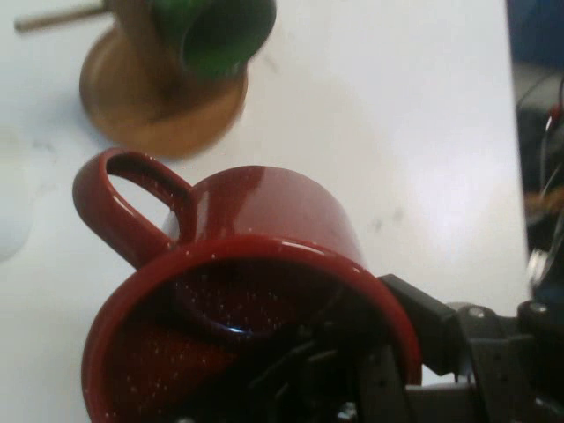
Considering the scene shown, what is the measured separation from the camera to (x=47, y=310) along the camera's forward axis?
450 mm

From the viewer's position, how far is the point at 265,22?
17.06 inches

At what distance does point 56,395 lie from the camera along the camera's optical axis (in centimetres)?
43.6

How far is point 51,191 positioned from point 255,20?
23.0 cm

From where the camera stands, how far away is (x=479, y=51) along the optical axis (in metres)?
0.507

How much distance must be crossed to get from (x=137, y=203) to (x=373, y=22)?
10.99 inches

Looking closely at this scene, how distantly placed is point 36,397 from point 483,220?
0.403 meters

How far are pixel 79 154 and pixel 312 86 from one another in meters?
0.220

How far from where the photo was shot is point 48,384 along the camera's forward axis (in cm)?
43.8

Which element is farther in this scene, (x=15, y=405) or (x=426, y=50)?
(x=426, y=50)

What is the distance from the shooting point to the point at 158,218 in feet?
1.541

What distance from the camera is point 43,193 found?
0.472m

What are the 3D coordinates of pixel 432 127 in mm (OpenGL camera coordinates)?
(137, 76, -490)

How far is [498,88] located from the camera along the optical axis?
1.636 ft

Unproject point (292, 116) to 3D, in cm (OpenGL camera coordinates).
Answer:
(0.9, 8.7, -49.1)

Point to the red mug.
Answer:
[264, 219]
